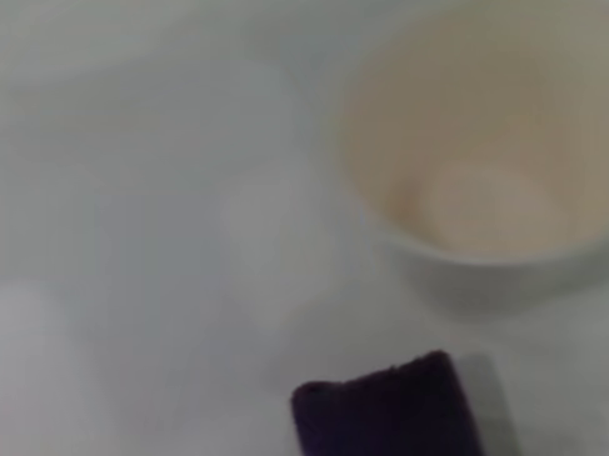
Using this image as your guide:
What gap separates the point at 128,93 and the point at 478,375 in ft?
0.595

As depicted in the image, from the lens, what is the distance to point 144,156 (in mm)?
300

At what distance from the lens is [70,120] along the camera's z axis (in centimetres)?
31.5

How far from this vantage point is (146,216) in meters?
0.287

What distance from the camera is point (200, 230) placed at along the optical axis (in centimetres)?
28.0

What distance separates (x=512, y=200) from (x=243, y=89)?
11.6 cm

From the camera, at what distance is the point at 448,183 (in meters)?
0.262

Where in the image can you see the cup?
[499,129]

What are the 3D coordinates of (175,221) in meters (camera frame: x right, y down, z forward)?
(-0.048, -0.002, 0.284)

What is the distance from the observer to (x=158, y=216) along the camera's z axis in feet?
0.939

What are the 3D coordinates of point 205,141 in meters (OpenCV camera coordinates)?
(-0.039, -0.034, 0.298)

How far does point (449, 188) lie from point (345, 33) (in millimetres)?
87

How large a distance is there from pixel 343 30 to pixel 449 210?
96 mm

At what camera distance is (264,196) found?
282 millimetres

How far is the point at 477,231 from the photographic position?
25.5 cm
